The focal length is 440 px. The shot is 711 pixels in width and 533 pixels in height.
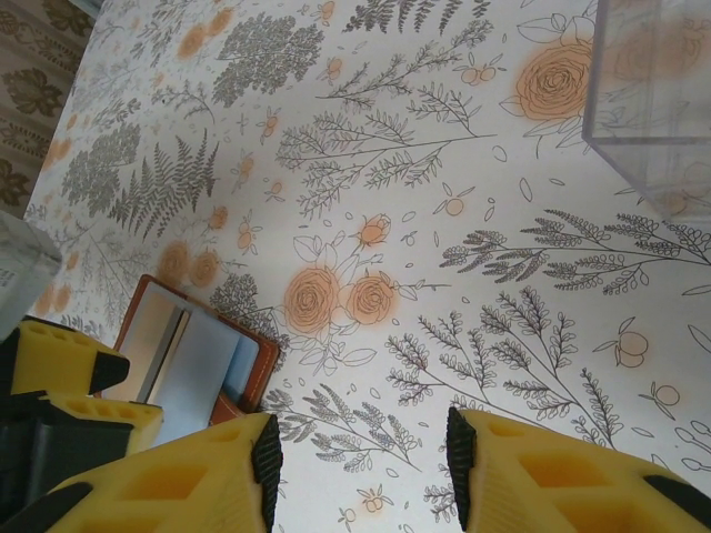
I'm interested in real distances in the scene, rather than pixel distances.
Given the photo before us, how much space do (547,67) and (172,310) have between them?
0.911 ft

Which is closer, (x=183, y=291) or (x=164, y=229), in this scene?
(x=183, y=291)

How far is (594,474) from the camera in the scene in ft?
0.211

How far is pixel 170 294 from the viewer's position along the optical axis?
1.037ft

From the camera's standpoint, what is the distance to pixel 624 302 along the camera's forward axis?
0.554 feet

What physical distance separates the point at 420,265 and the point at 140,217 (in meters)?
0.286

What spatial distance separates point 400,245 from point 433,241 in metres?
0.019

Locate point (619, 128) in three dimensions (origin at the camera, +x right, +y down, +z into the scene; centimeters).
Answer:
(9.2, -4.8, 15.1)

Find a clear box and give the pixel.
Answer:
(656, 90)

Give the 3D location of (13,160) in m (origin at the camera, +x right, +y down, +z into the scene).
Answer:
(-0.486, -0.149, 0.604)

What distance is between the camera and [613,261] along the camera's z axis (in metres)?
0.175

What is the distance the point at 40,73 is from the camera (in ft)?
2.049

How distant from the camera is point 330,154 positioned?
27.9 cm

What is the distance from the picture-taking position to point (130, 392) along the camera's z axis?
1.010ft

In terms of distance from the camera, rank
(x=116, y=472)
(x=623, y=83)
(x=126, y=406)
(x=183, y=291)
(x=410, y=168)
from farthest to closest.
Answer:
(x=183, y=291) → (x=410, y=168) → (x=126, y=406) → (x=623, y=83) → (x=116, y=472)

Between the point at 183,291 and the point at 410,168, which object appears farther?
the point at 183,291

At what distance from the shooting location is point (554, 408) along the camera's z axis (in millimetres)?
172

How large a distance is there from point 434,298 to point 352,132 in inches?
4.87
